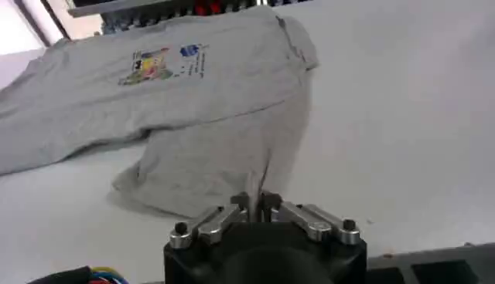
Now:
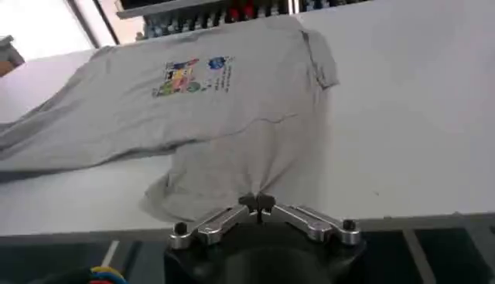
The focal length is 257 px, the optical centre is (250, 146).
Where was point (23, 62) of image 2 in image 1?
out of view
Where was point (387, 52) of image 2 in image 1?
[367, 32]
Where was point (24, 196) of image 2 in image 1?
out of view
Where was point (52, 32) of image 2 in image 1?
out of view
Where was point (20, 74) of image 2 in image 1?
out of view
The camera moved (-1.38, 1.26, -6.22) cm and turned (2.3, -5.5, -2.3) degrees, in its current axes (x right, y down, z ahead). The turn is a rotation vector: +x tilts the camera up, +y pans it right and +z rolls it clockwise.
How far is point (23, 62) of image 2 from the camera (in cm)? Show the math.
Match in image 1: out of view, so can't triangulate
Estimated depth ≈ 120.1 cm
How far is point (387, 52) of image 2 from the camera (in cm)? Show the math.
Match in image 1: (367, 32)
Lens distortion: small
Without the rotation = (367, 32) rotated by (-2.3, 5.5, 2.3) degrees = (400, 44)
Disparity in x = 400 − 387 = 13 px
Pixels from centre = 400 − 250 = 150 px
Depth = (focal length × move right − pixels from centre × move ahead) / disparity = (257 × (-1.38) − 150 × (-6.22)) / 13 = (-354.66 − (-933)) / 13 = 578.34 / 13 = 44.5 cm
